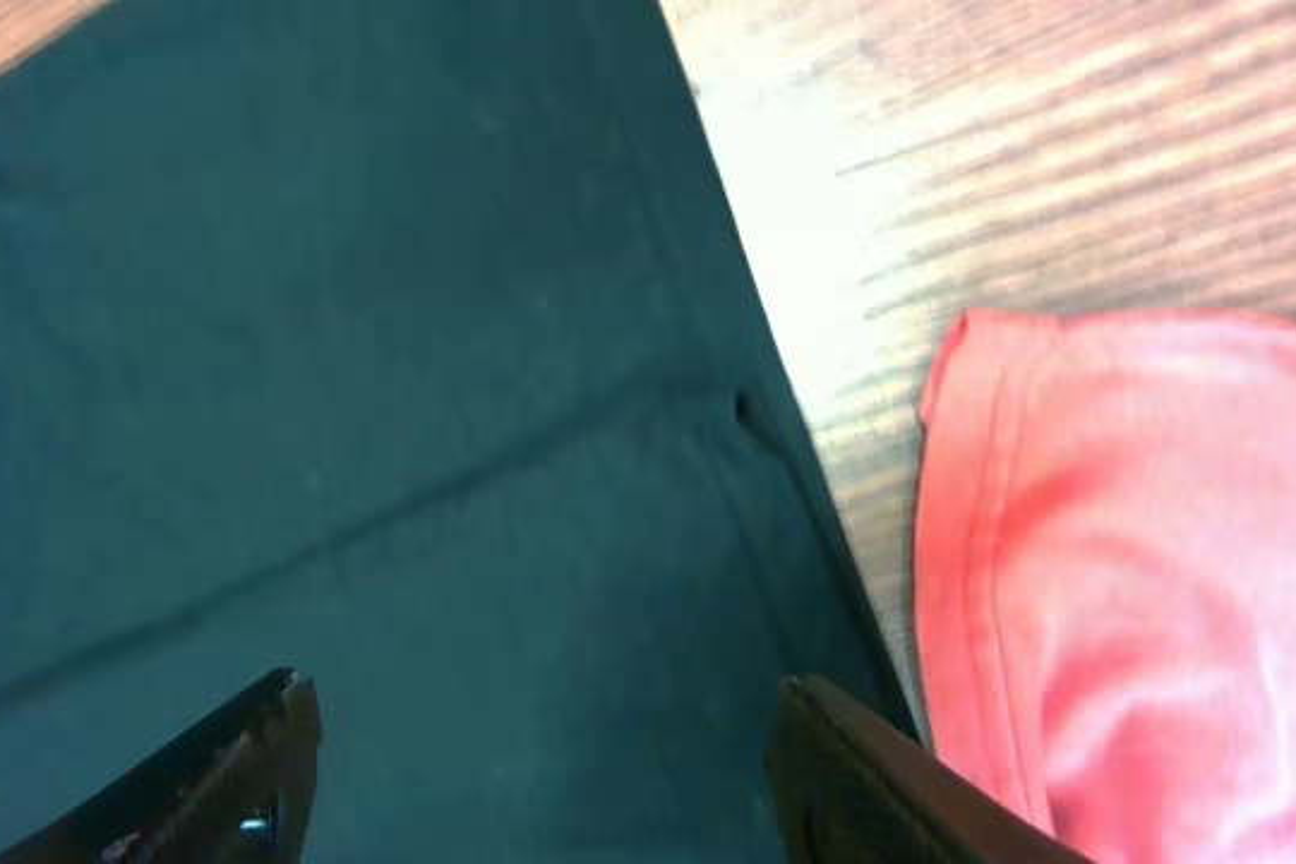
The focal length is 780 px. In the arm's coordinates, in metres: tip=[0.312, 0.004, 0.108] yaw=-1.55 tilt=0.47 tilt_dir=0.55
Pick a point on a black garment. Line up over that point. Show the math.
Black garment: at (277, 349)
Going straight down, the gripper lands at: (650, 546)
Error right in the image: about -0.115 m
Error up in the image: about 0.054 m
Image right, in the arm's axes = (cos(yaw), sin(yaw)) = (cos(-1.55), sin(-1.55)) = (0.021, -1.000)
Image up, in the arm's axes = (-sin(yaw), cos(yaw)) = (1.000, 0.021)
Move = error right * image right + error up * image up = -0.115 * (0.021, -1.000) + 0.054 * (1.000, 0.021) = (0.052, 0.116) m
Goal = tip + move = (0.312, 0.004) + (0.052, 0.116) = (0.364, 0.120) m
Distance to move = sqrt(0.052^2 + 0.116^2) = 0.127 m
Already lined up (within 0.02 m)? 0.127 >= 0.02, so no
